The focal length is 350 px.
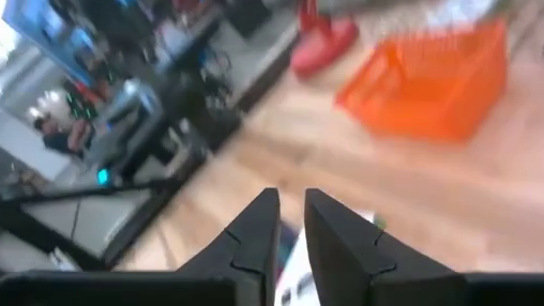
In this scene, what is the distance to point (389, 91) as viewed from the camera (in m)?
0.434

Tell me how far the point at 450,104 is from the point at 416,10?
1.070 ft

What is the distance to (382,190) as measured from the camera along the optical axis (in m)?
0.348

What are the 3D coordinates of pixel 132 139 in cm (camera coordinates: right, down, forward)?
(-42.5, -4.1, 103.8)

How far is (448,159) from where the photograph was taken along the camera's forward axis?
320mm

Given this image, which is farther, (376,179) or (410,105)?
(410,105)

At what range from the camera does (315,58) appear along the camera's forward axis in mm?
625

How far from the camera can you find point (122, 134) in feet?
3.459

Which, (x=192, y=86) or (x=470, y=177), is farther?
(x=192, y=86)

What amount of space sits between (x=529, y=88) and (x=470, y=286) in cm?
35.3

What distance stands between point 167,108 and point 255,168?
9.67 inches

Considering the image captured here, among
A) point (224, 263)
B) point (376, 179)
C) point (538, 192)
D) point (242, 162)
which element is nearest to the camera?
point (224, 263)

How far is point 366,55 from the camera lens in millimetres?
557

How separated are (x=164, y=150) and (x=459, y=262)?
0.879 metres

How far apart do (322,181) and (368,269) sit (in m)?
0.360

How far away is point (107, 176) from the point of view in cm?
92.7

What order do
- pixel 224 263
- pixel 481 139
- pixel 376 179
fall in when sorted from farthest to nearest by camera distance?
1. pixel 376 179
2. pixel 481 139
3. pixel 224 263

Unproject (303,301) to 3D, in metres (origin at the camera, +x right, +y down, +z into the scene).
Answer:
(0.024, 0.116, 0.276)

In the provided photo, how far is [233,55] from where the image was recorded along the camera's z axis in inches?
181.78

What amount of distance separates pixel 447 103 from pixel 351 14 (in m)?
0.491

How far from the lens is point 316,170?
1.454 feet

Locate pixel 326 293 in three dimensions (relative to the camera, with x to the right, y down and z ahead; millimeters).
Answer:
(13, 34, 87)

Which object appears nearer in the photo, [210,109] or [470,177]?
[470,177]
